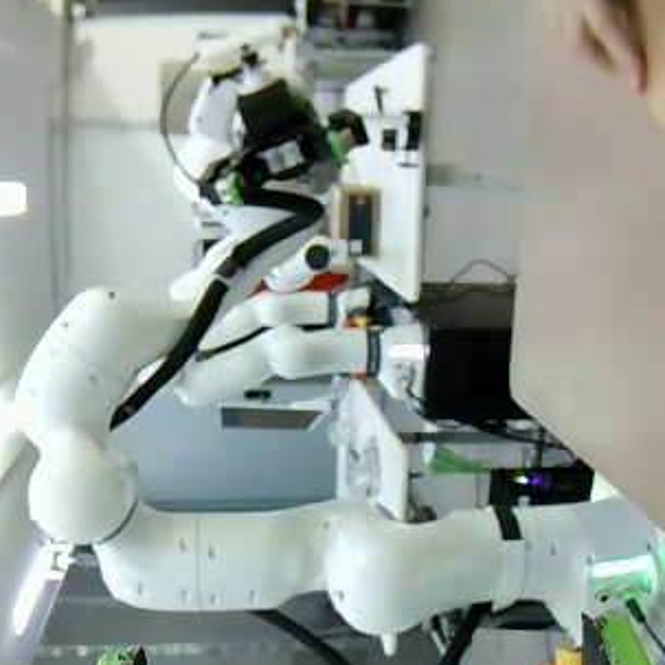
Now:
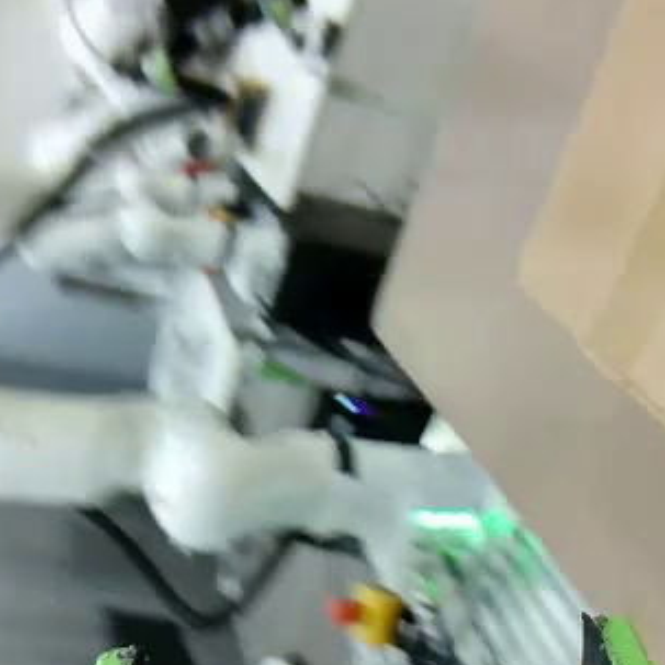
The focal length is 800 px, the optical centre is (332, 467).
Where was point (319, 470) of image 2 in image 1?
[488, 540]
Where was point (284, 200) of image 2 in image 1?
[412, 294]
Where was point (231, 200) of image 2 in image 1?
[364, 305]
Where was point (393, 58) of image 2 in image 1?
[491, 132]
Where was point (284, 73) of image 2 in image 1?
[386, 175]
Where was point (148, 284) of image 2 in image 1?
[307, 401]
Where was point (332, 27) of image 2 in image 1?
[414, 117]
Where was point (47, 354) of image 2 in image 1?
[227, 487]
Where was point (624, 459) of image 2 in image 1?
out of view
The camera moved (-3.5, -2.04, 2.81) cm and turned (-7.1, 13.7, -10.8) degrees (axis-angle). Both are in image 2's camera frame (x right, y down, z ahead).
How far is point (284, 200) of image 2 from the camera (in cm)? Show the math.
Same point in image 1: (412, 294)
Lens distortion: too large to triangulate
Depth by eye ≈ 170.5 cm
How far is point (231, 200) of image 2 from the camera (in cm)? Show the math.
Same point in image 1: (364, 305)
Lens distortion: too large to triangulate
Depth by eye ≈ 217.0 cm
